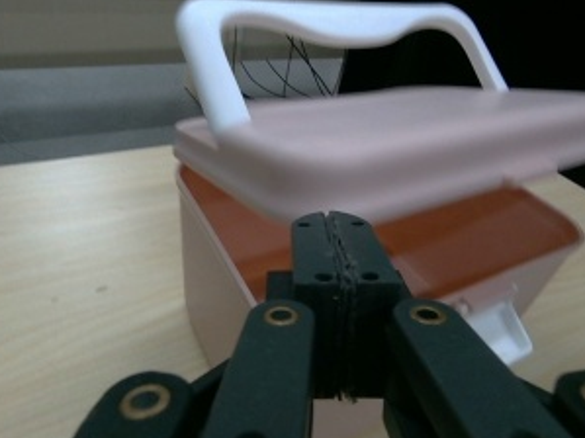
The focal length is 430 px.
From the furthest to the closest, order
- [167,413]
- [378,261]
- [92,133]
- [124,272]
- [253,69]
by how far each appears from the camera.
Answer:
1. [253,69]
2. [92,133]
3. [124,272]
4. [378,261]
5. [167,413]

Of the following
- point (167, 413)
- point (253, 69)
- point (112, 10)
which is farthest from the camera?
point (253, 69)

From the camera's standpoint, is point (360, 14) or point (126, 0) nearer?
point (360, 14)

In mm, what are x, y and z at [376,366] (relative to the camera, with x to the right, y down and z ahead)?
(16, 29, 82)

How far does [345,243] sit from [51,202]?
1.291 feet

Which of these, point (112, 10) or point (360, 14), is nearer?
point (360, 14)

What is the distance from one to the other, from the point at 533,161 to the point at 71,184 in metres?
0.411

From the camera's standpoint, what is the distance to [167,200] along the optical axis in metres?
0.433

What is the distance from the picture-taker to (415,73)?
1.425m

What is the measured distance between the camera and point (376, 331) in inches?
3.15

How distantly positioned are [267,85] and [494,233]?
83.17 inches

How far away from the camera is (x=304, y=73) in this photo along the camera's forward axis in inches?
91.72

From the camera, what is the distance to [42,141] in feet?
5.316

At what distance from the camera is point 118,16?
1.392m

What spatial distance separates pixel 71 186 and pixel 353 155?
14.87 inches

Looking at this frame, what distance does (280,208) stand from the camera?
0.139m

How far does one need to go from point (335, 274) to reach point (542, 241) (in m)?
0.254

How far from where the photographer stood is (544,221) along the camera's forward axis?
0.279m

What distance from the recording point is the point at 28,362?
276 mm

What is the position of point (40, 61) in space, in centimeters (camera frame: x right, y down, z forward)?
(-82.0, -51.2, 137.1)

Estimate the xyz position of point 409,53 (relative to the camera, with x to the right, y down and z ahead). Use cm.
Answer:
(38.6, -54.3, 138.9)

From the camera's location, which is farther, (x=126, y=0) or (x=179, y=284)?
(x=126, y=0)

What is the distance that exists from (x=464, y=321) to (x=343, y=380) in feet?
0.090
